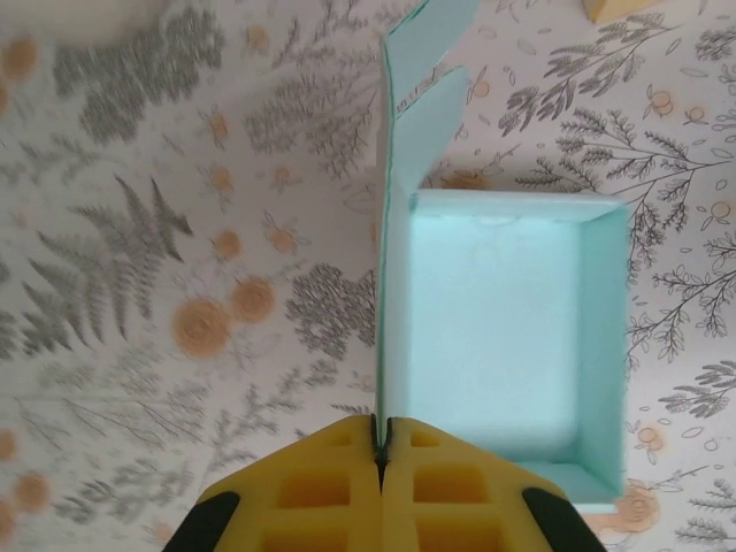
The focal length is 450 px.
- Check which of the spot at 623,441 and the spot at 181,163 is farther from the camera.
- The spot at 181,163 is further away.
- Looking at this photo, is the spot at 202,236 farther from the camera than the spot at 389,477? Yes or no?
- yes
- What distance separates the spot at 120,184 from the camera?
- Its depth is about 30.5 centimetres.
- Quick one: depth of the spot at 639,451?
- Depth: 24.8 centimetres.
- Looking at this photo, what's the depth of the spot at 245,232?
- 29.0 centimetres from the camera.
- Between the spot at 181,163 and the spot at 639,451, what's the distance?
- Estimated: 33.1 centimetres.
